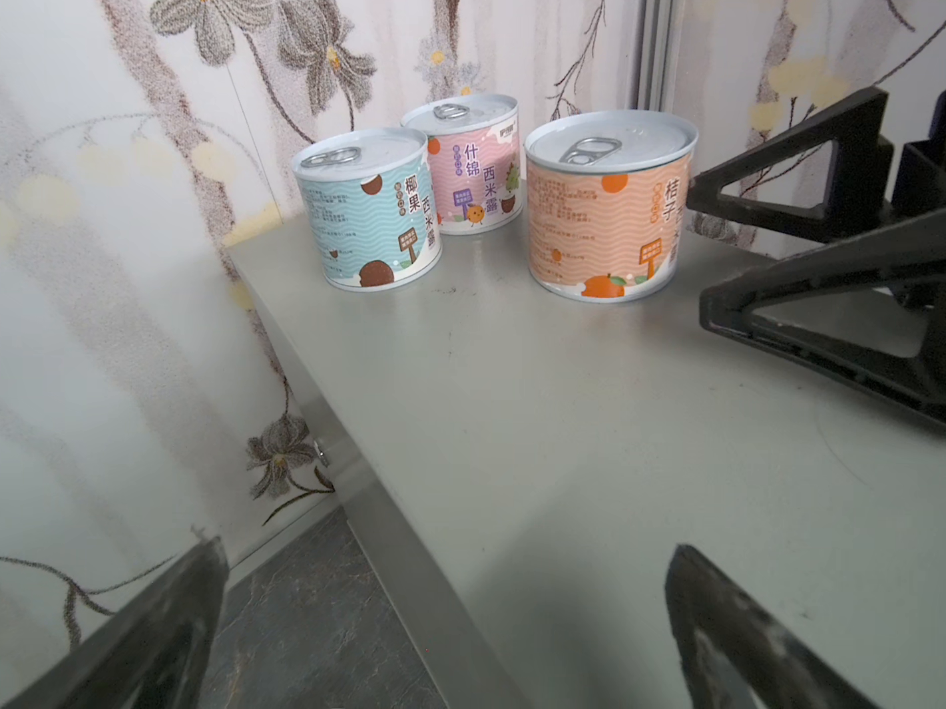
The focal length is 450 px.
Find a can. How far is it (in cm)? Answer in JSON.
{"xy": [607, 161], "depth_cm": 18.4}
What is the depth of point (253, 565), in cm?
51.1
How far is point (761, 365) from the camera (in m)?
0.169
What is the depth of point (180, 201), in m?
0.383
